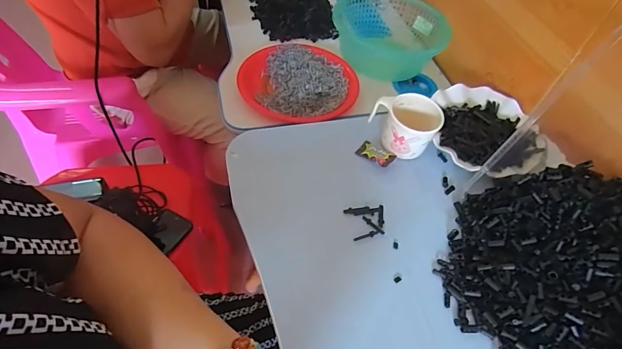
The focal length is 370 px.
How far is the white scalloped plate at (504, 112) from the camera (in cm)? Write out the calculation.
Endpoints: (443, 152), (541, 152)
Real span: about 15.5 cm
Span in pixels = 541 - 443 = 98 px
Distance = focal length * real span / span in pixels = 370 * 15.5 / 98 = 58.5 cm
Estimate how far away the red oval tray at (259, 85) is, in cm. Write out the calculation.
Endpoints: (236, 83), (359, 83)
Real span: about 24.2 cm
Span in pixels = 359 - 236 = 123 px
Distance = focal length * real span / span in pixels = 370 * 24.2 / 123 = 72.8 cm
